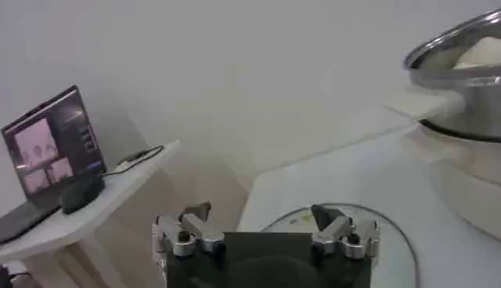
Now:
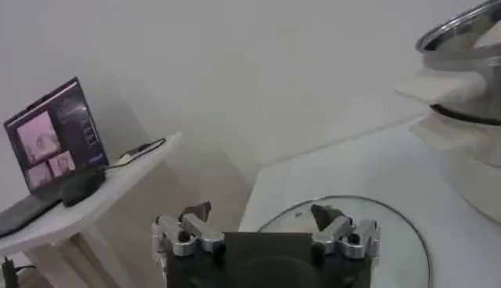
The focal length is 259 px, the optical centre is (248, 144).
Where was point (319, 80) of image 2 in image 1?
[314, 89]
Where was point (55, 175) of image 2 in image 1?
[53, 182]
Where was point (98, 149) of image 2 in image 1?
[96, 155]
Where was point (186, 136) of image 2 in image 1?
[184, 143]
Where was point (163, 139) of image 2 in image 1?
[162, 147]
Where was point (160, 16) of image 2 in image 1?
[158, 25]
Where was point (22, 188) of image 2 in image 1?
[19, 194]
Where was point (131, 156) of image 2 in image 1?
[129, 164]
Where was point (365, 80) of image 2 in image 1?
[359, 89]
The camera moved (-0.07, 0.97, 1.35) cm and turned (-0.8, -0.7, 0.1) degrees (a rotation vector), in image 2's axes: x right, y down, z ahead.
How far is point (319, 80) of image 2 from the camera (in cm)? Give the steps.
Same point in image 1: (314, 89)
Lens distortion: small
Corrected for the turn = (314, 89) rotated by (0.8, 0.7, -0.1) degrees = (317, 85)
Disparity in y = 85 - 80 = 5 px, too small to triangulate
Estimated depth ≈ 64.8 cm
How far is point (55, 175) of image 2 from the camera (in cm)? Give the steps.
Same point in image 1: (53, 182)
Lens distortion: small
Corrected for the turn = (53, 182) rotated by (0.8, 0.7, -0.1) degrees = (58, 178)
Disparity in x = 58 - 55 = 3 px, too small to triangulate
Estimated depth ≈ 75.6 cm
